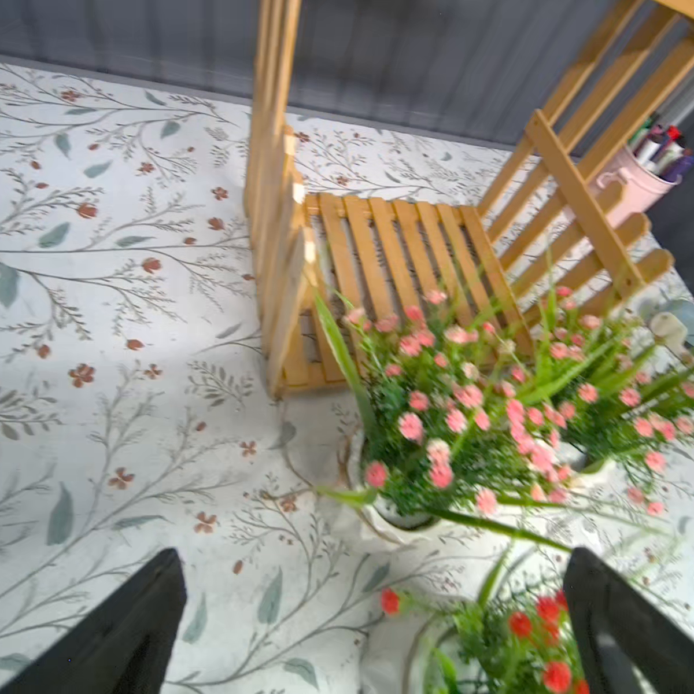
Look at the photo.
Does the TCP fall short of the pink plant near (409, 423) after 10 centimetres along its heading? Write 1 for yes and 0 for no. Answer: 0
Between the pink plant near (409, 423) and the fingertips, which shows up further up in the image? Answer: the pink plant near (409, 423)
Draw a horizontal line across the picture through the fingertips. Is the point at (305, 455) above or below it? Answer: above
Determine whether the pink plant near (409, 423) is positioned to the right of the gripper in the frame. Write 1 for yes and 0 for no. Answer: 1
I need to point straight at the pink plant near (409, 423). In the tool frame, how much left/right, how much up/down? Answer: right by 1.7 centimetres; down by 2.4 centimetres
